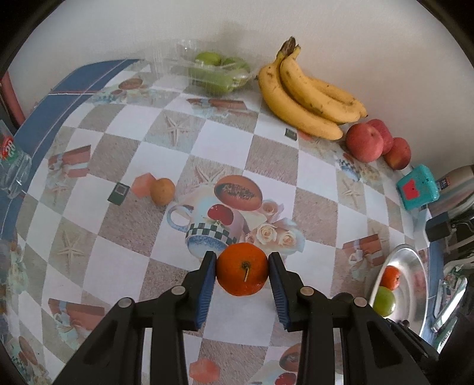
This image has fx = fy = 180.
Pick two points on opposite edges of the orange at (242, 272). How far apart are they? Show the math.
True size ≈ 3.6 cm
Endpoints: (242, 242), (242, 296)
Size in pixels = 296 − 242 = 54 px
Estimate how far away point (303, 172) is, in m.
0.229
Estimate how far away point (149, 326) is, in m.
0.064
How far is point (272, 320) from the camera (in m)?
0.157
